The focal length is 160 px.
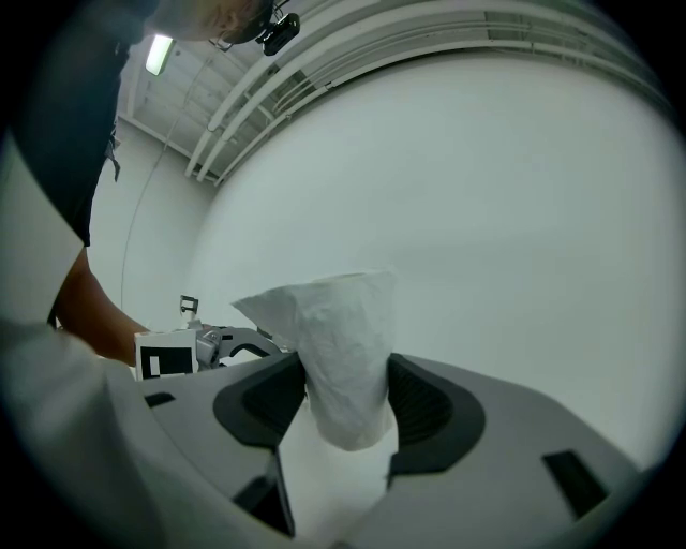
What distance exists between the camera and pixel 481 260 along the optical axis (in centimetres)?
20.6

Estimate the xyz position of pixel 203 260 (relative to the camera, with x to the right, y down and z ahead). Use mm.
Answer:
(-1124, -116, 1019)

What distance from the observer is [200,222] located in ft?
5.344

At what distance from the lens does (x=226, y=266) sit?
664 mm

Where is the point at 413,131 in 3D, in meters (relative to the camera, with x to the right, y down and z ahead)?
(0.184, -0.398, 0.342)

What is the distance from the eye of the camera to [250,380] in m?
0.062

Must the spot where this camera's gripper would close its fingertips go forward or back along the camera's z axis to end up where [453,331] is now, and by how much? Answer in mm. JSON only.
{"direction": "forward", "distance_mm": 97}

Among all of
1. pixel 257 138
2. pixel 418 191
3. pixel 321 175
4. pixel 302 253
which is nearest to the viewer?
pixel 418 191

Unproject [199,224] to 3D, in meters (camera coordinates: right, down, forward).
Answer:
(-1.904, -0.651, 1.623)

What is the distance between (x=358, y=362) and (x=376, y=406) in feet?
0.145

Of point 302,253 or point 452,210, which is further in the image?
point 302,253

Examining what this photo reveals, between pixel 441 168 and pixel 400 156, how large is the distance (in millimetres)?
114

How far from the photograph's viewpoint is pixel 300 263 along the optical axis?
392 millimetres

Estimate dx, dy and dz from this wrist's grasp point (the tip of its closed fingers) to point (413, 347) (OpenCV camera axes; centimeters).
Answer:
(10.9, 5.9, 11.9)

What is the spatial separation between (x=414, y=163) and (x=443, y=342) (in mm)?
368

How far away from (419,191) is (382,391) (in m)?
0.334

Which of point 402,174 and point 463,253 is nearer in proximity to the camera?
point 463,253

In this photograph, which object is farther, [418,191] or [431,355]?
[418,191]

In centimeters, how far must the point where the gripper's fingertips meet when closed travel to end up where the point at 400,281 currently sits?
18.7

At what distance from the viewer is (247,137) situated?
1365 mm

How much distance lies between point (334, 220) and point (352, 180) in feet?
0.408

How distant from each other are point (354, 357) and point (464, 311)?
20.3 centimetres

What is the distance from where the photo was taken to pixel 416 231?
0.269 metres

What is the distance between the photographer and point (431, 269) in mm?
242

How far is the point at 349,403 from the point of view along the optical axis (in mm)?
91

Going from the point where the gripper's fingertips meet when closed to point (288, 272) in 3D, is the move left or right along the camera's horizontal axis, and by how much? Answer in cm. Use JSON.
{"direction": "left", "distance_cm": 14.3}

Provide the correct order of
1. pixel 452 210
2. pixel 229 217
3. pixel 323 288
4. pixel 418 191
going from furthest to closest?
pixel 229 217, pixel 418 191, pixel 452 210, pixel 323 288
